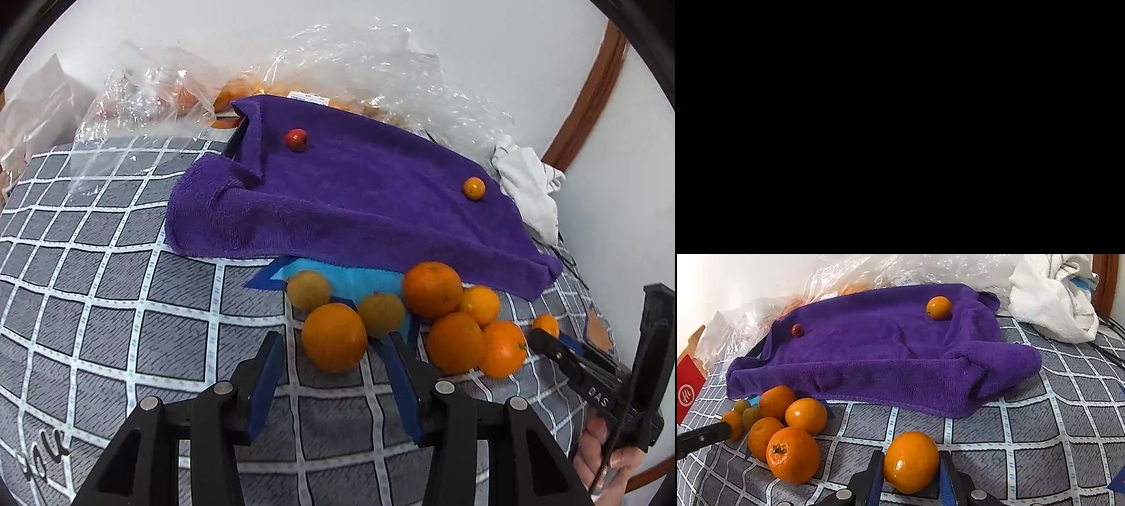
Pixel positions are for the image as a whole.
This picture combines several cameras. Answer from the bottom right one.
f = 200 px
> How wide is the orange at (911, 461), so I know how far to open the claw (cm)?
2.9
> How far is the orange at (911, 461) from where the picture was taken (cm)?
10.0
